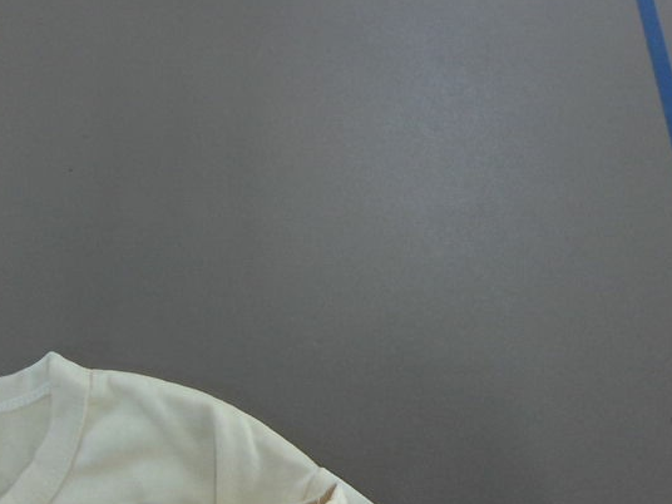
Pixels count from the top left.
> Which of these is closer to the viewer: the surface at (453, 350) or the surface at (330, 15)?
The surface at (453, 350).
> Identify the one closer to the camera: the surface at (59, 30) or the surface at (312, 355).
The surface at (312, 355).
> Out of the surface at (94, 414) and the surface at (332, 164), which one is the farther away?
The surface at (332, 164).
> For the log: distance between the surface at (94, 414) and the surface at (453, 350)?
168 millimetres.
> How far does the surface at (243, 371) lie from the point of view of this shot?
273 millimetres.
